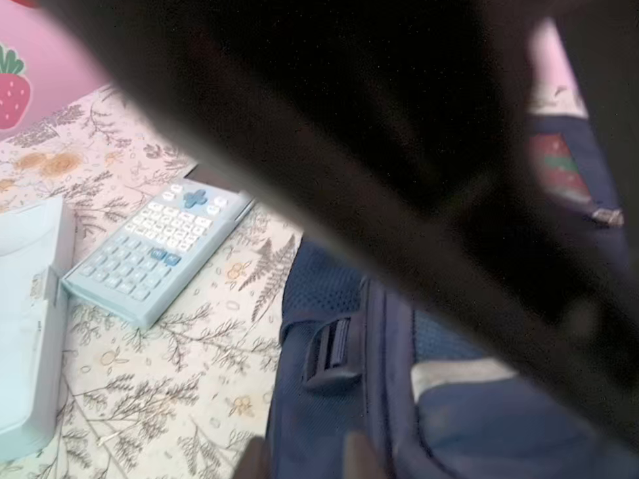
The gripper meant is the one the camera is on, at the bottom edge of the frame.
If the gripper were to line up with the calculator at 132,277, would it shift left or right?
a) left
b) right
Answer: a) left
Along the direction of approach, how far does the calculator at 132,277 lie ahead of the tips?
a) 2.2 inches
b) 4.1 inches
c) 14.0 inches
d) 7.6 inches
Answer: d) 7.6 inches
